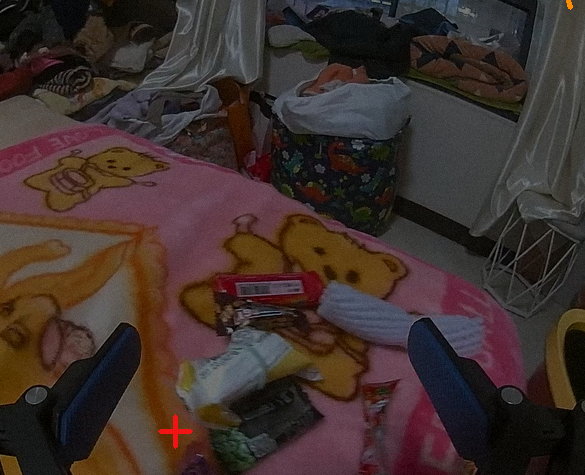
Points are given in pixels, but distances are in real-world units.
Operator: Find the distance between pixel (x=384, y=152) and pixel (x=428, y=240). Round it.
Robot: 56 cm
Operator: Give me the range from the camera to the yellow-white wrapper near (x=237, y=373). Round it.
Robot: 16 cm
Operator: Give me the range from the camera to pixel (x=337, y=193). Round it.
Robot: 118 cm
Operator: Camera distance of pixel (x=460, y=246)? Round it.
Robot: 145 cm
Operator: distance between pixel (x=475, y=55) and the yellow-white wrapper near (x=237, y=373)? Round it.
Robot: 151 cm
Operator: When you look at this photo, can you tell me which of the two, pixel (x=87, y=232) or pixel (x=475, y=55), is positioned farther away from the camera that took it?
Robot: Pixel (x=475, y=55)
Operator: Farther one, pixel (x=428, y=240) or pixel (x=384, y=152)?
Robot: Pixel (x=428, y=240)
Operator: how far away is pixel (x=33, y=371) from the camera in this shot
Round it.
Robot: 16 cm
